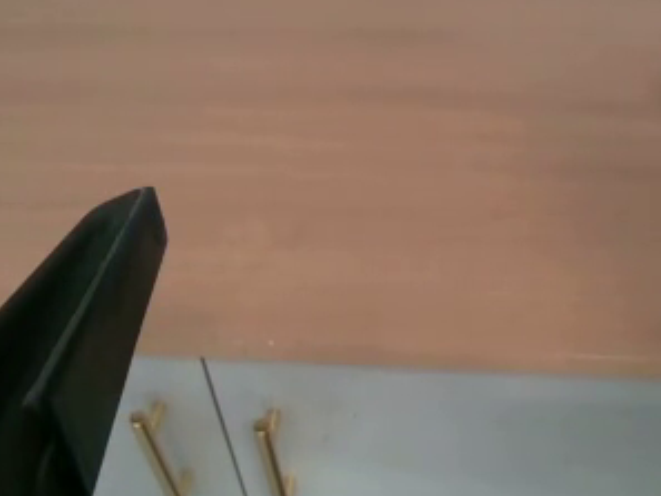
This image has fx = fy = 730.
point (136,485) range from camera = 54.6 cm
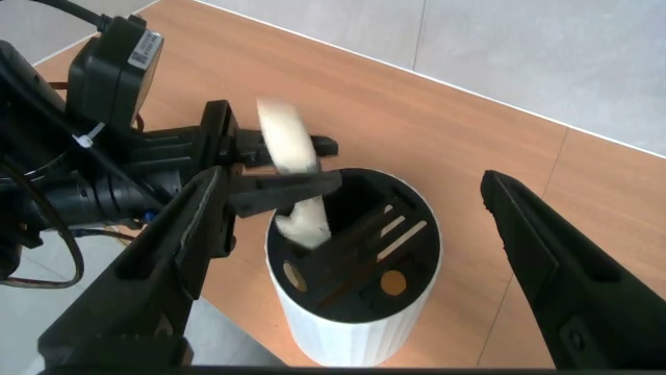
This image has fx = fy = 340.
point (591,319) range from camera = 7.5 cm
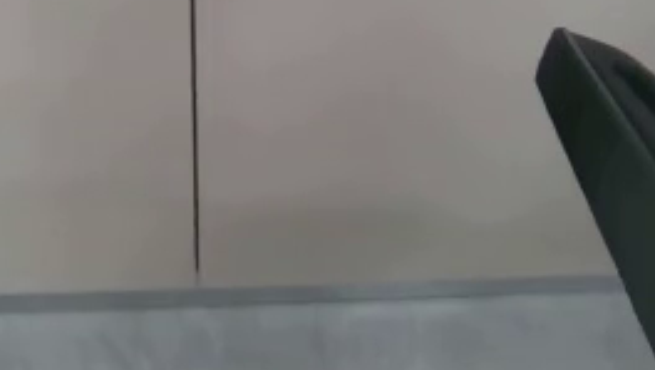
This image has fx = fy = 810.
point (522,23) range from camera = 52.0 cm
